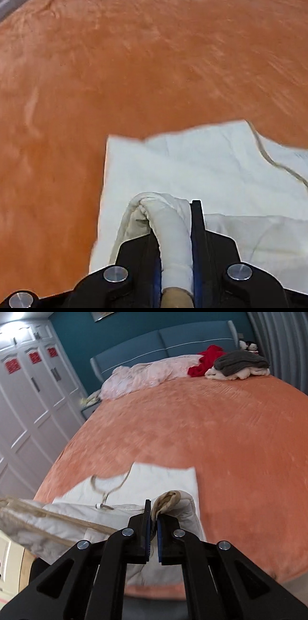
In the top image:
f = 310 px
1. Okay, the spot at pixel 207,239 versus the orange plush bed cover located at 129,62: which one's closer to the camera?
The spot at pixel 207,239.
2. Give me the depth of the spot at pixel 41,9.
582 millimetres.
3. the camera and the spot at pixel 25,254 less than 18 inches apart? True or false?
True.
